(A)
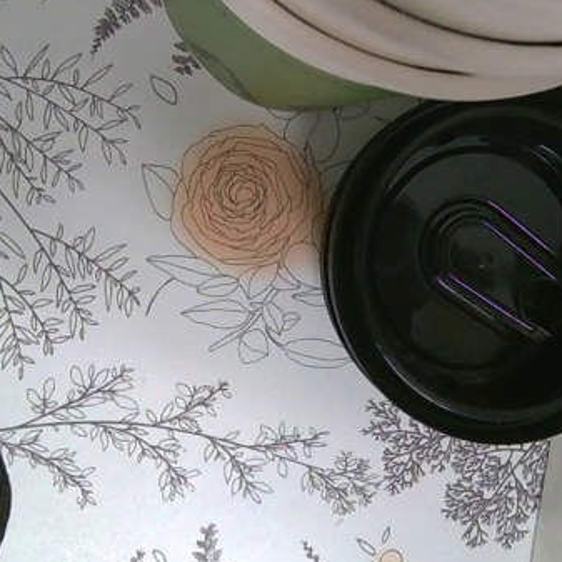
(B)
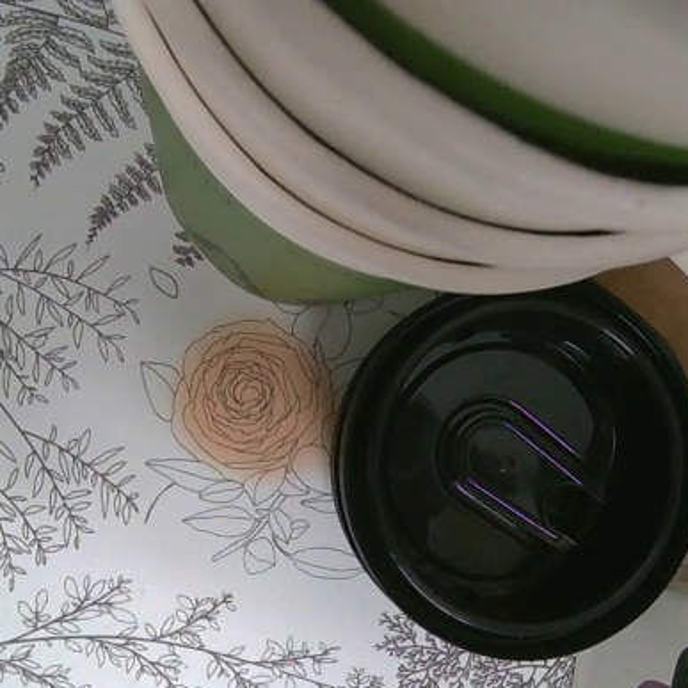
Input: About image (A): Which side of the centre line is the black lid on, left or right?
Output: right
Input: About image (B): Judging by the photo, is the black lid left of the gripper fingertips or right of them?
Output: right
